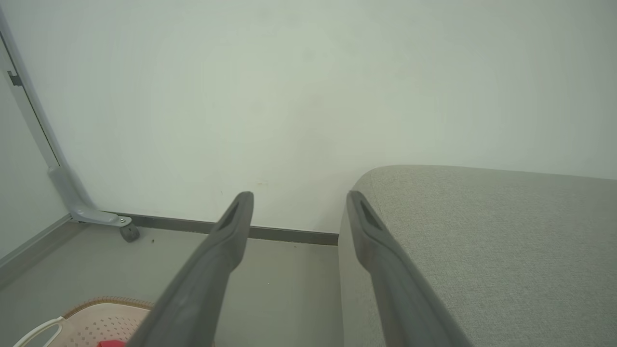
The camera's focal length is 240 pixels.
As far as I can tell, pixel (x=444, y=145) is 55 cm from the camera.
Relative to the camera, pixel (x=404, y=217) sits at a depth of 36 cm.
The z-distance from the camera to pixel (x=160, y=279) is 64 cm.
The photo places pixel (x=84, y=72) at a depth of 56 cm.
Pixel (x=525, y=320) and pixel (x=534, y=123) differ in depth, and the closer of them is pixel (x=525, y=320).
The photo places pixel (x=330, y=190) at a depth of 66 cm.
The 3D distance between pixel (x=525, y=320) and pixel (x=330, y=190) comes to 49 cm.
